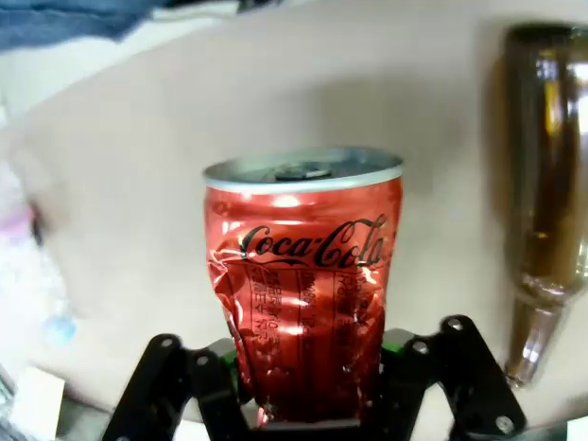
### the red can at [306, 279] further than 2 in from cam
Yep

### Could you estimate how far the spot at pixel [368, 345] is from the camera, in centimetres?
9.7 cm

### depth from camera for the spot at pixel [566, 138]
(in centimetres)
9.2 cm

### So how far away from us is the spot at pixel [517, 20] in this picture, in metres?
0.116 m

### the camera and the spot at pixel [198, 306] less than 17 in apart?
Yep

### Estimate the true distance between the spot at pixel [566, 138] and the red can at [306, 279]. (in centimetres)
10.3 cm

